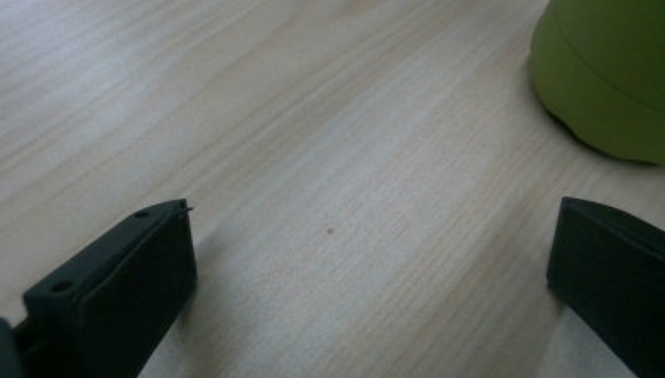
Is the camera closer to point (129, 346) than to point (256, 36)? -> Yes
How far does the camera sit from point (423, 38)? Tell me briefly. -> 13.7 centimeters.
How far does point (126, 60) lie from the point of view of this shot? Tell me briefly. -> About 13.3 centimeters from the camera.
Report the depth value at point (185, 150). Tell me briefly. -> 11.6 centimeters or so.
